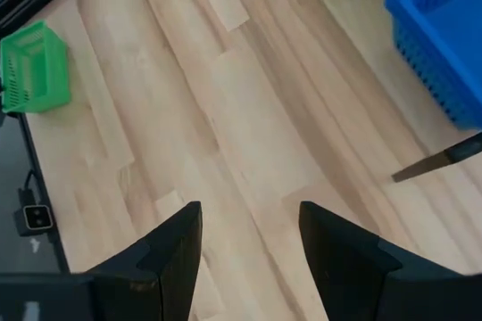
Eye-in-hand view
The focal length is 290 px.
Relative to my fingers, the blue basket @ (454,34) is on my right.
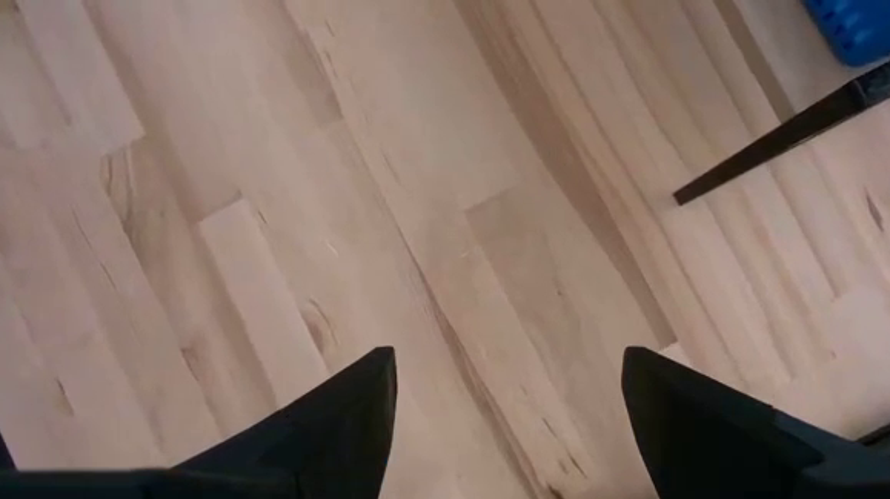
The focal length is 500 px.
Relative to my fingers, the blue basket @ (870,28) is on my right.
